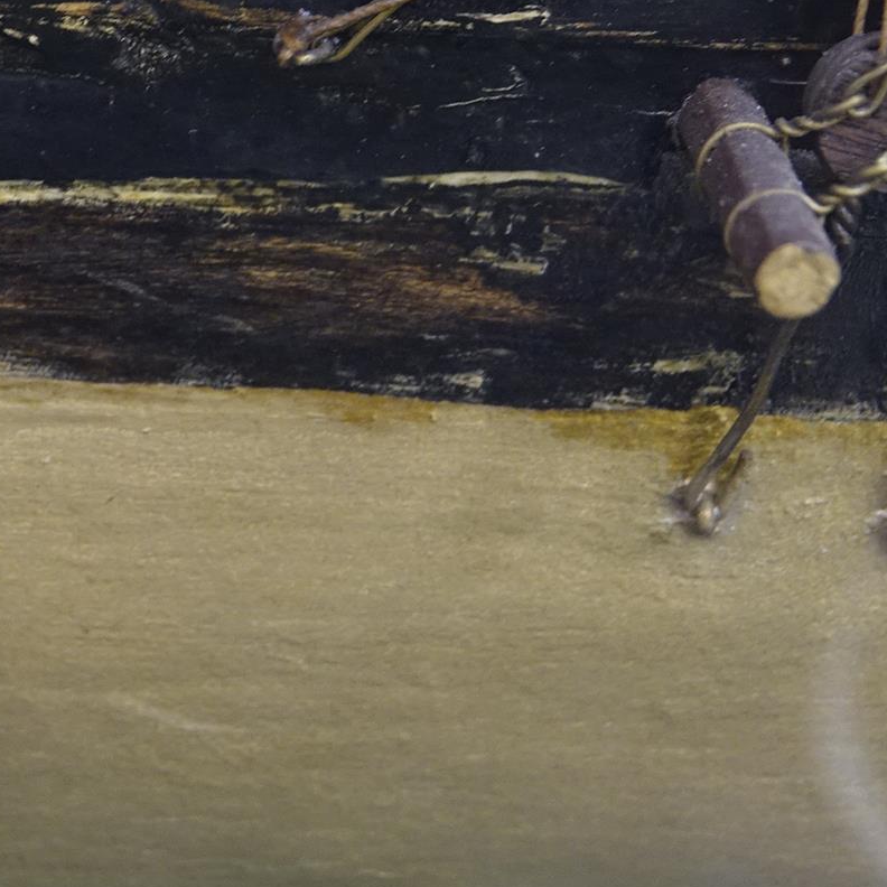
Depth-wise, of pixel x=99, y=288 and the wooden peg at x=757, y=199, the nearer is the wooden peg at x=757, y=199.
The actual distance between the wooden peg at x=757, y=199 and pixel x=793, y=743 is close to 0.075 metres.
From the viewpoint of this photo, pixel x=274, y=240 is 0.257 metres away.
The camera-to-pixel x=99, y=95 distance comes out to 0.250 metres.
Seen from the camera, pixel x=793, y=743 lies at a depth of 0.279 metres.
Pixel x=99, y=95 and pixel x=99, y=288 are 0.018 metres apart.
